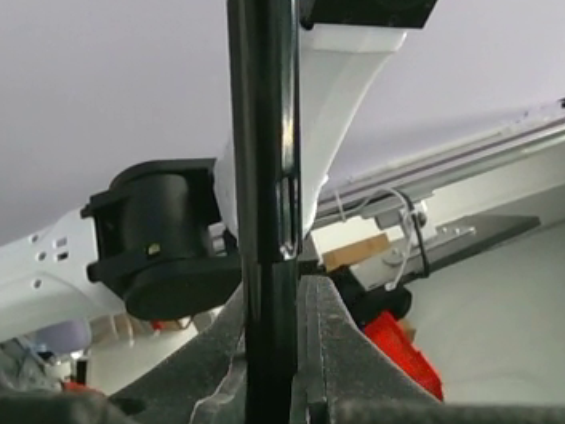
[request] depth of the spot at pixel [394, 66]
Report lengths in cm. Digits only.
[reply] 71.2
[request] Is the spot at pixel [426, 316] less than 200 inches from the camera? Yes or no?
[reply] Yes
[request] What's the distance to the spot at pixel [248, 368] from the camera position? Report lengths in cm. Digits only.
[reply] 8.9
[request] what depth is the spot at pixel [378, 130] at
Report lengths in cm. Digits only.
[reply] 77.1
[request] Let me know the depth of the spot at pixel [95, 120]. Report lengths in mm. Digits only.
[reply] 706
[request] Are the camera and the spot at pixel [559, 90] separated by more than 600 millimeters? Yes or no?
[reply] Yes
